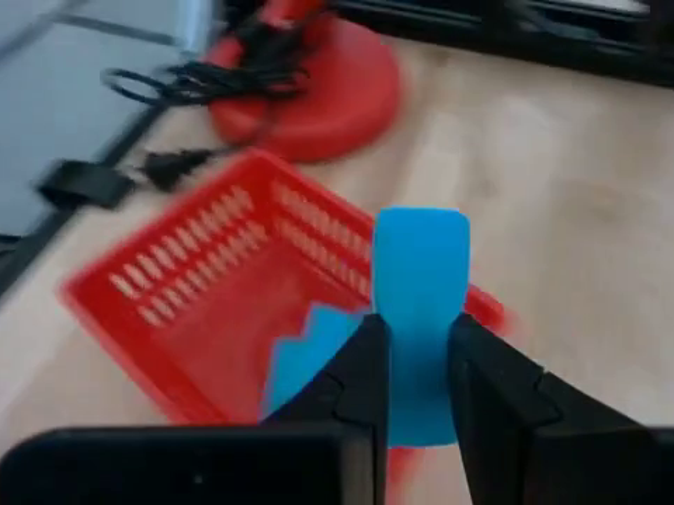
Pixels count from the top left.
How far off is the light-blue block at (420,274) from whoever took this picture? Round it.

4 in

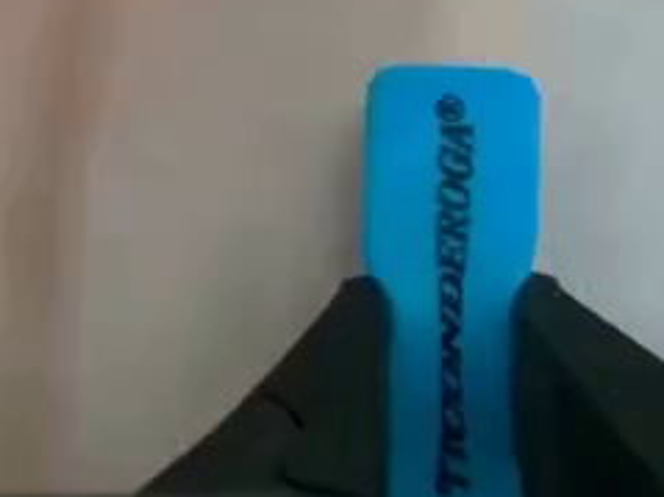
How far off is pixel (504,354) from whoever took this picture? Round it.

4 in

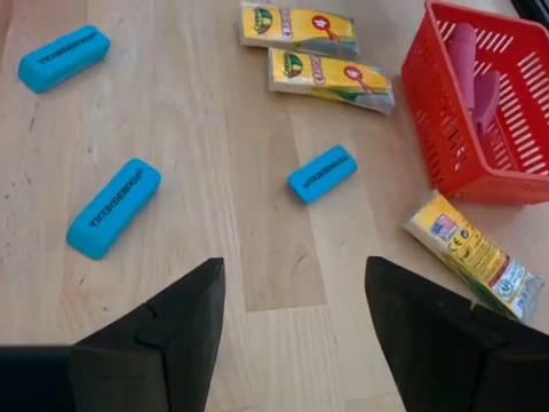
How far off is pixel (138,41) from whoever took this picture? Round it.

10 in

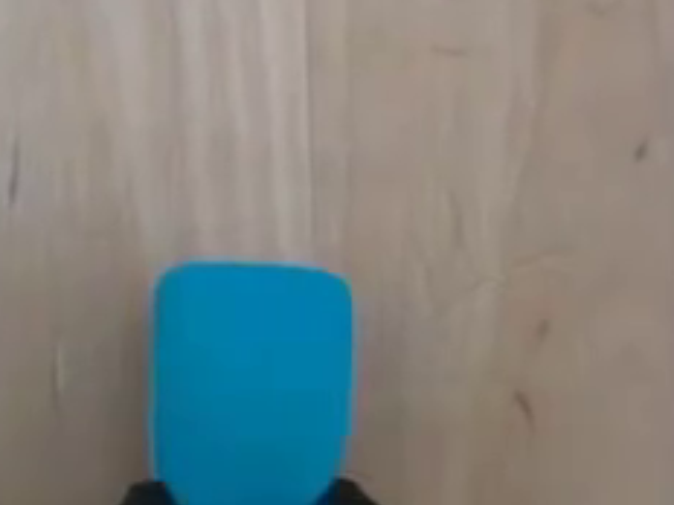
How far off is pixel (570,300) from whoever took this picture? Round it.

4 in

